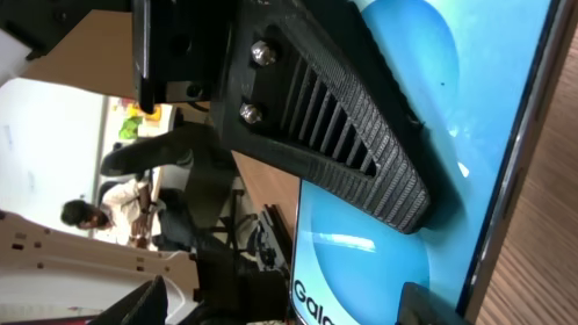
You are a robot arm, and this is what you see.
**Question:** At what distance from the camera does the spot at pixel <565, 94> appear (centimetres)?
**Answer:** It's about 24.3 centimetres away.

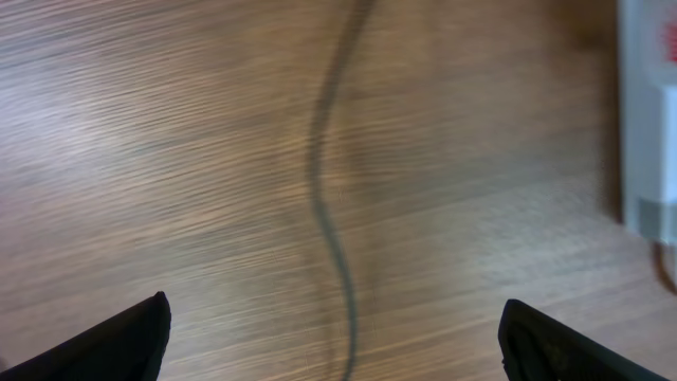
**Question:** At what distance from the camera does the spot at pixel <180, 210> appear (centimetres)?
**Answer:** It's about 19.5 centimetres away.

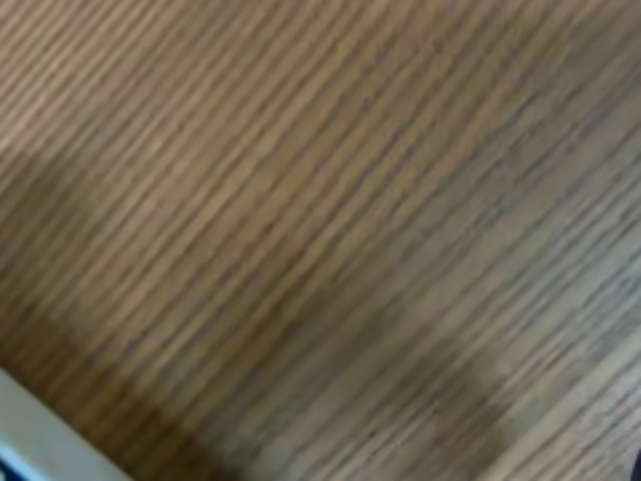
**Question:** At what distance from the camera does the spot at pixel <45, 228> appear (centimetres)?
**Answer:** It's about 11.9 centimetres away.

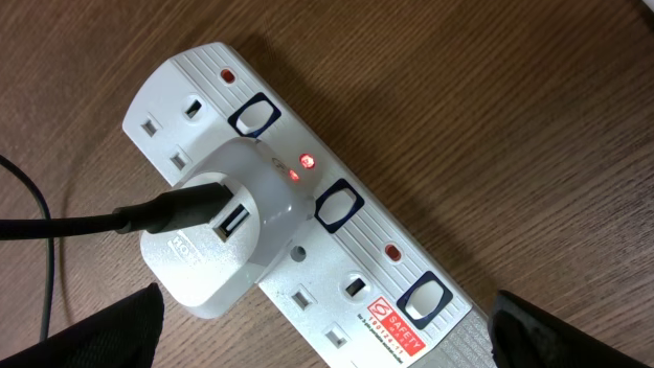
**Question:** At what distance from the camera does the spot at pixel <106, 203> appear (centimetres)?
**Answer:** It's about 20.2 centimetres away.

